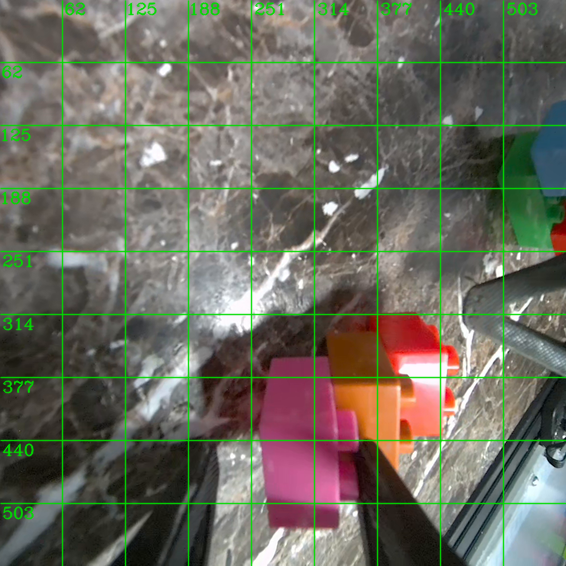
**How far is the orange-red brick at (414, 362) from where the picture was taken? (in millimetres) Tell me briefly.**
Looks like 106 millimetres.

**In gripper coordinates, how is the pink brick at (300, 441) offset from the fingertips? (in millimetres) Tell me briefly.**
The pink brick at (300, 441) is 5 millimetres to the right, 17 millimetres up and 9 millimetres back.

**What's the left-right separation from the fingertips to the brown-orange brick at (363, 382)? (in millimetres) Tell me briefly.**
Close to 24 millimetres to the right.

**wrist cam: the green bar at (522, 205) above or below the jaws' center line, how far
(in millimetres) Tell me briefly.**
Should be 37 millimetres up.

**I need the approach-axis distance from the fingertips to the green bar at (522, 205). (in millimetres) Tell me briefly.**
125 millimetres along the approach axis.

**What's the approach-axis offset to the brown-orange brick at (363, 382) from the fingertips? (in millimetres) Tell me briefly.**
The brown-orange brick at (363, 382) is 7 millimetres ahead.

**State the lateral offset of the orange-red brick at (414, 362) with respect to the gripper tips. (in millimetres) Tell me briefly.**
Looks like 45 millimetres to the right.

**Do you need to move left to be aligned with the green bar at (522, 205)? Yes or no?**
No.

